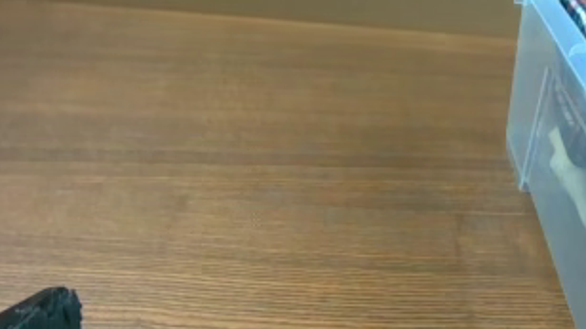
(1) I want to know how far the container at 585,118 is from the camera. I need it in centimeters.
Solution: 25.4 cm, roughly.
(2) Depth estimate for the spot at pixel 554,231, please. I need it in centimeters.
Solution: It's 33.8 cm away.
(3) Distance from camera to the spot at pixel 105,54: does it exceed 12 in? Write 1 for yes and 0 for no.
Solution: 1
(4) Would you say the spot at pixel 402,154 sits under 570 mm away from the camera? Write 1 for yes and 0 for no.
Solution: 1
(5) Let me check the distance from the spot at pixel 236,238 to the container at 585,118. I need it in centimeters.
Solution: That's roughly 20.1 cm.
